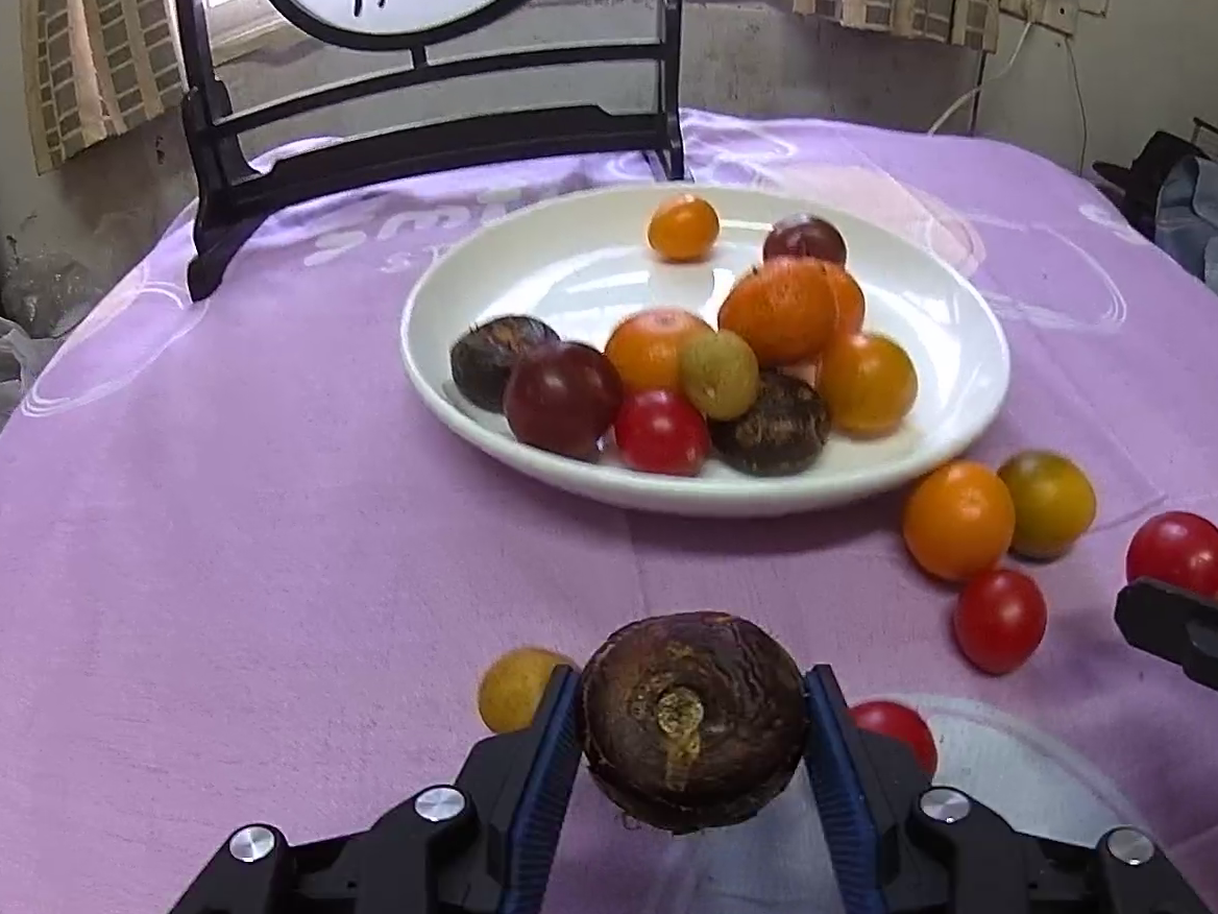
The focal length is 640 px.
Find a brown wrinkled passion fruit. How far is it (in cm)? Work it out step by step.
Location: (696, 717)
Opposite edges: (584, 736), (804, 707)
Apparent span = √((804 - 584)² + (736 - 707)²) = 222 px
True span ≈ 3.9 cm
Distance from the camera = focal length × true span / apparent span = 640 × 3.9 / 222 = 11.2 cm
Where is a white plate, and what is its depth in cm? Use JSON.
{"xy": [574, 260], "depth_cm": 31.1}
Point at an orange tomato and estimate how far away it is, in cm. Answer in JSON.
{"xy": [956, 524], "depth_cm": 18.0}
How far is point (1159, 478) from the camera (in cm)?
23.7
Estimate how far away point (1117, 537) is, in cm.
21.6
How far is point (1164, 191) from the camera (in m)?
0.764
